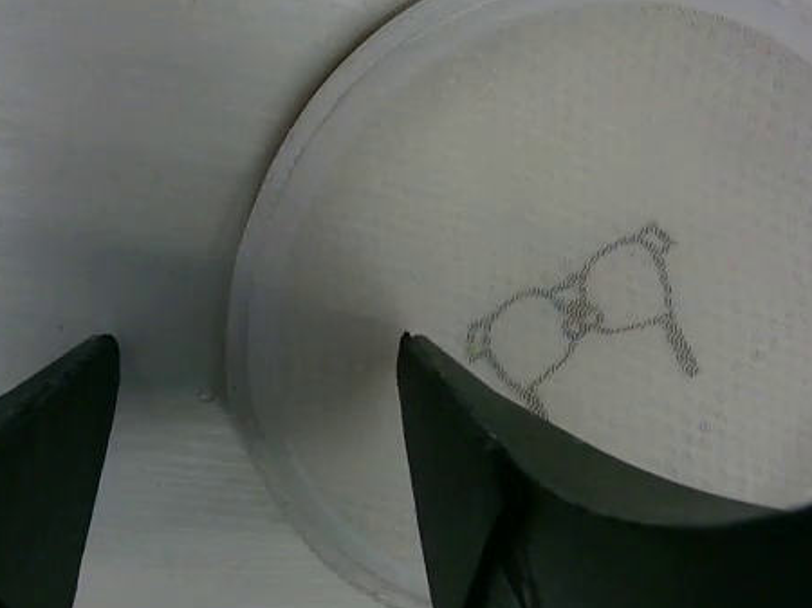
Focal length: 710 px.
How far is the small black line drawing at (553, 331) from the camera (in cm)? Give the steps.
True span ≈ 5.5 cm
Endpoints: (468, 355), (672, 299)
Span in pixels = √((672 − 468)² + (355 − 299)²) = 212 px
Depth = focal length × true span ÷ span in pixels = 710 × 5.5 ÷ 212 = 18.4 cm
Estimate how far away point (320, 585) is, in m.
0.19
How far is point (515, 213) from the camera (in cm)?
15.9
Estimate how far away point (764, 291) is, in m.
0.18
